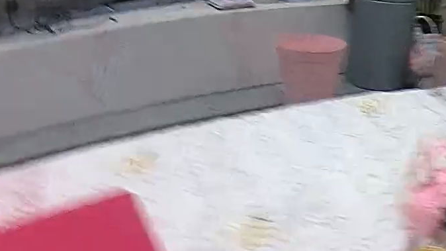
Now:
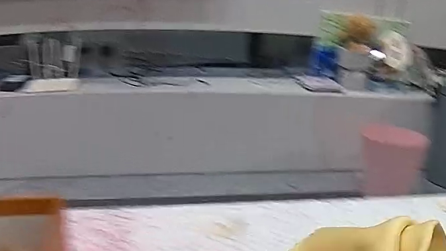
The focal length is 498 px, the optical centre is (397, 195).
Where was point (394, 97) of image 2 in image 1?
[307, 5]
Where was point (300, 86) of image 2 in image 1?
[211, 7]
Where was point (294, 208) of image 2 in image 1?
[205, 130]
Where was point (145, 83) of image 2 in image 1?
[55, 31]
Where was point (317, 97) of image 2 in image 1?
[229, 15]
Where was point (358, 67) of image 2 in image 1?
out of view
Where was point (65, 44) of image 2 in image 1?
out of view
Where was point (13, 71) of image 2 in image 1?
out of view
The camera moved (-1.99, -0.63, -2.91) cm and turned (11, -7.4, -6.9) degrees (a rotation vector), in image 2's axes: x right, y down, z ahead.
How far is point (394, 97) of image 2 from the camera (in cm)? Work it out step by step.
Same point in image 1: (307, 5)
Lens distortion: too large to triangulate
Depth by eye ≈ 184.0 cm
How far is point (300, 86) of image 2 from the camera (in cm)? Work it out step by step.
Same point in image 1: (211, 7)
Lens distortion: too large to triangulate
Depth by eye ≈ 176.3 cm
